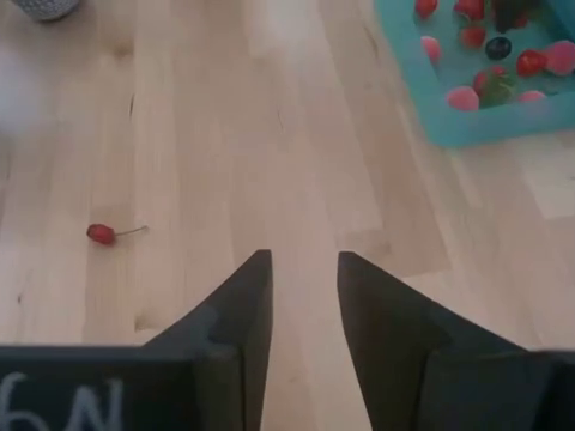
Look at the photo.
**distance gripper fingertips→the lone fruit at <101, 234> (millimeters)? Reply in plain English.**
The lone fruit at <101, 234> sits 297 millimeters from the gripper's fingertips.

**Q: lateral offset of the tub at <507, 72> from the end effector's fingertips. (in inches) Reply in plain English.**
With respect to the gripper tips, the lateral displacement of the tub at <507, 72> is 9.7 inches right.

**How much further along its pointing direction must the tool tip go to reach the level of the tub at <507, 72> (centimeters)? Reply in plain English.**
In the gripper's forward direction, the gap from the tips to the tub at <507, 72> measures 34.0 centimeters.

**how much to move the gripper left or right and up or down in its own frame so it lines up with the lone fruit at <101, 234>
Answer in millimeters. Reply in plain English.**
To line the gripper up with the lone fruit at <101, 234> in its own frame, it should move 162 millimeters left and 87 millimeters down.

